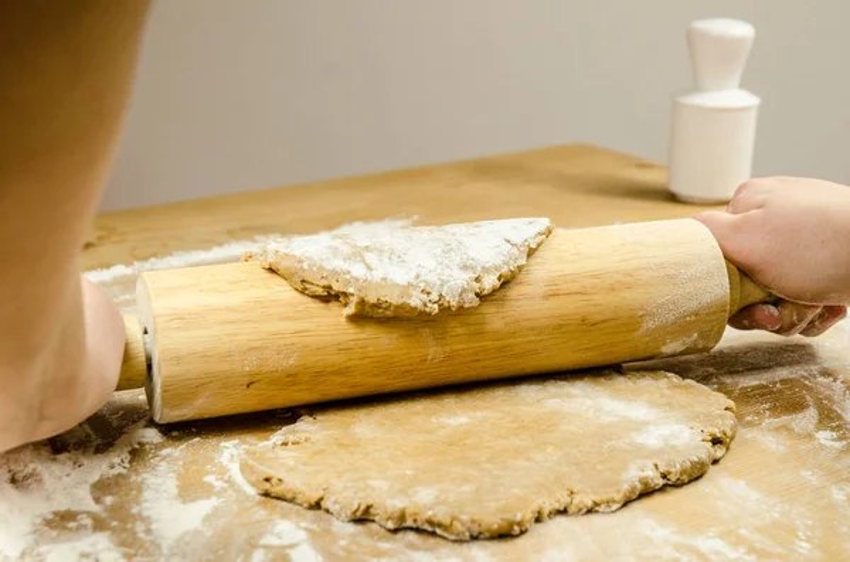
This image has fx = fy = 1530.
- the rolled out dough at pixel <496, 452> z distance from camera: 63.0 cm
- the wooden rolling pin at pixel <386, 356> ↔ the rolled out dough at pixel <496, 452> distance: 7.3 cm
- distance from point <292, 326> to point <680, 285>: 18.3 cm
